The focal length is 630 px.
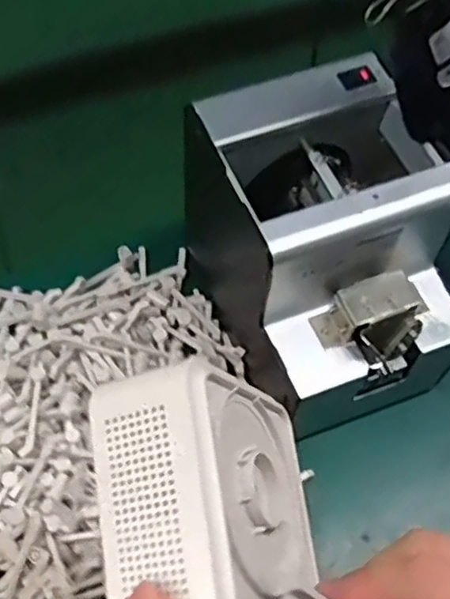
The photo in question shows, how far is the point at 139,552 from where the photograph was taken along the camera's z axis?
18.4 centimetres

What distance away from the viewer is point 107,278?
1.643ft

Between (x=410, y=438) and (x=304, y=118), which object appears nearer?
(x=304, y=118)

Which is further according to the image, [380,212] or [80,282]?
[80,282]

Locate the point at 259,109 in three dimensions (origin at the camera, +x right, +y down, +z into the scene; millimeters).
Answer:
(19, -107, 402)

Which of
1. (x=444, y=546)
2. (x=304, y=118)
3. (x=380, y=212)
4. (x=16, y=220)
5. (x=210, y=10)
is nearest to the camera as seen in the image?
(x=444, y=546)

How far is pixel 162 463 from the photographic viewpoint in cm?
19.1

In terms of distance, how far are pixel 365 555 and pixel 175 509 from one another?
0.261 meters

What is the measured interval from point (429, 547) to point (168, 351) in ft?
0.887

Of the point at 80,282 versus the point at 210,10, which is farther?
the point at 210,10

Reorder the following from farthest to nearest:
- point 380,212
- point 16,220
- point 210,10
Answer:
point 210,10, point 16,220, point 380,212

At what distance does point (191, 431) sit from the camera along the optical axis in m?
0.191

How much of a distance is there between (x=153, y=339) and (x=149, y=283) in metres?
0.057

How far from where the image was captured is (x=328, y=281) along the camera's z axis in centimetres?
40.8

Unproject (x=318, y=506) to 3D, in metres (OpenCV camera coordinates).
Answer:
(0.064, 0.141, 0.410)

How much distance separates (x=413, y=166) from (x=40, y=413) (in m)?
0.281

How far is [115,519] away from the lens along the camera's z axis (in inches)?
7.49

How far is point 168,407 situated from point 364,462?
0.900ft

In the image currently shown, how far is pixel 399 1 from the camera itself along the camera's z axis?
0.344 meters

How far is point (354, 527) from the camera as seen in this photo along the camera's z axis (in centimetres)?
40.6

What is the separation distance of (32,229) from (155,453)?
382 mm

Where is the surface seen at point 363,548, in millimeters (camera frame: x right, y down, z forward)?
(93, 166, 399)

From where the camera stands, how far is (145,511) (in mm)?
188
